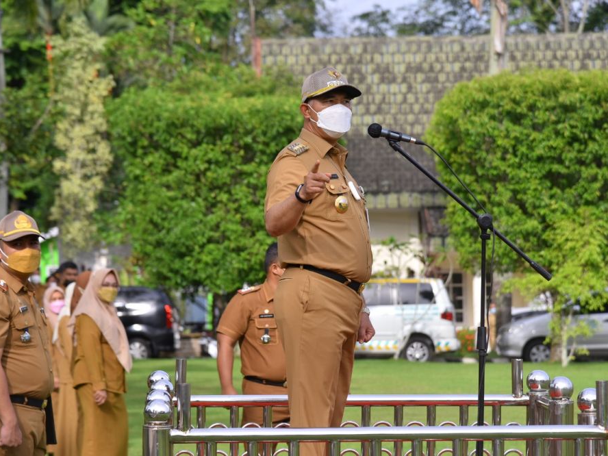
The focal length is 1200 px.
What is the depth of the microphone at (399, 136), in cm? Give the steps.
Edge pixels: (367, 132), (424, 142)
Actual size parallel to the image plane ≈ 28.4 cm
Apparent size = √((424 − 367)² + (142 − 132)²) = 58 px
Depth = focal length × actual size / apparent size = 1200 × 28.4 / 58 = 587.6 cm
